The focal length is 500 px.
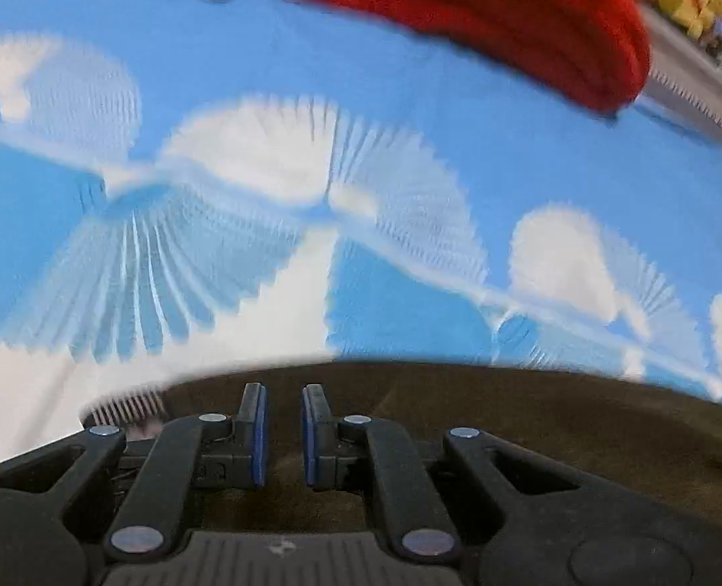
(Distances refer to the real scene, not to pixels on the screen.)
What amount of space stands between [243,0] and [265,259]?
409 millimetres

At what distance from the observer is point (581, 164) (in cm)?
56.4

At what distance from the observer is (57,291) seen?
9.92 inches

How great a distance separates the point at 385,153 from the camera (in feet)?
1.405

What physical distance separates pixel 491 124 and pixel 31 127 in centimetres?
46.6

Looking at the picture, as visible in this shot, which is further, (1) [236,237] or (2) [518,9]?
(2) [518,9]

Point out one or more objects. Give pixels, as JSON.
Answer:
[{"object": "grey band", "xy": [124, 404]}]

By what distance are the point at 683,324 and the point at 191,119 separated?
53.0cm

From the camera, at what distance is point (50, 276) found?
256mm

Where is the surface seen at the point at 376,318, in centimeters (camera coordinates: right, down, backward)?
(1.0, 1.6, -32.4)

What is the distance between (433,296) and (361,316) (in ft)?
0.204

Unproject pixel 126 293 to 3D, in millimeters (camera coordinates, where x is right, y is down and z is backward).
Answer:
(-136, 0, -268)

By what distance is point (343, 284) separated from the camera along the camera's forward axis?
0.329 metres

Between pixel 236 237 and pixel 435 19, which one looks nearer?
pixel 236 237

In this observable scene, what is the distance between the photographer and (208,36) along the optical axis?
457 mm

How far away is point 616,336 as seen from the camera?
1.331 feet

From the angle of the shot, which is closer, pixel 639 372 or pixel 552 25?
pixel 639 372

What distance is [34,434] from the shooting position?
205 millimetres
